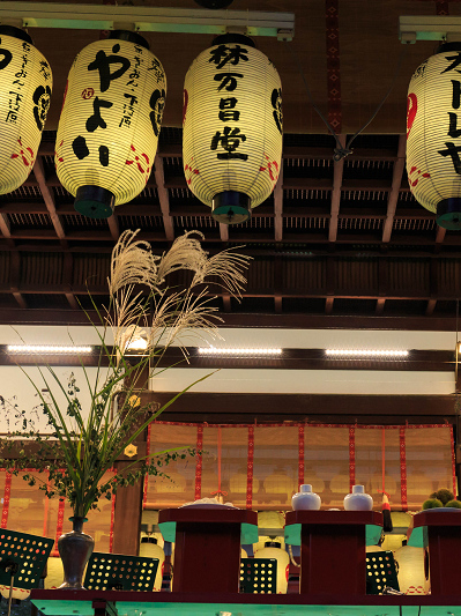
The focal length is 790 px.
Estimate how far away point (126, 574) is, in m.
4.17
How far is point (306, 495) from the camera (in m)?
3.76
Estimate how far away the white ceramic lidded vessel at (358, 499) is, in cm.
390.4
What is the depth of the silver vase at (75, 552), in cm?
330.5
